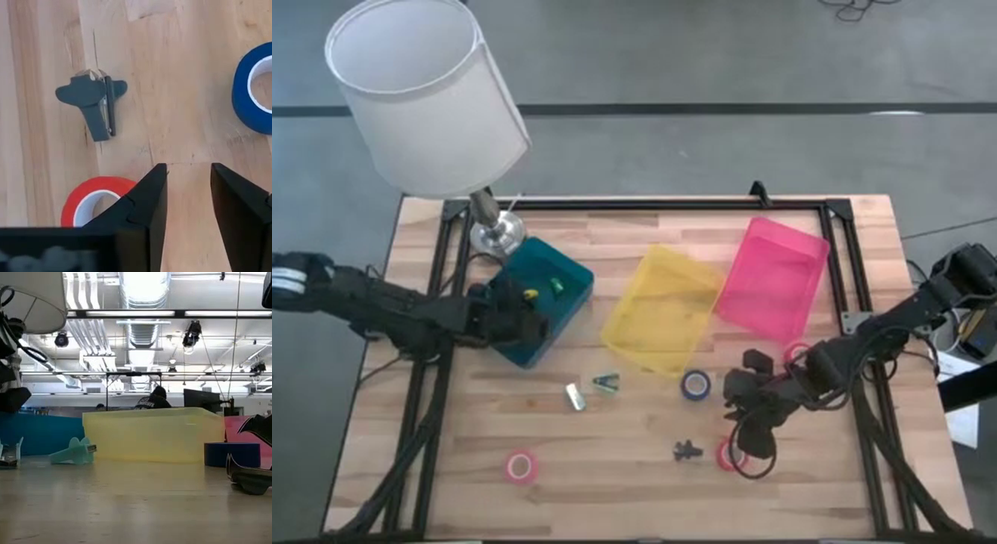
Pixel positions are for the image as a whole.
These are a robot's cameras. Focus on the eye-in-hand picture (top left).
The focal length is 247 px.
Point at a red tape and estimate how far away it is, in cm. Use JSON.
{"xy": [92, 201], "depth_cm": 18.0}
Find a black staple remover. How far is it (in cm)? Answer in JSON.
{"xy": [93, 100], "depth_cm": 17.2}
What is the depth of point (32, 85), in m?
0.228
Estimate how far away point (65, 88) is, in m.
0.169
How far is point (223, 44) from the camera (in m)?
0.199
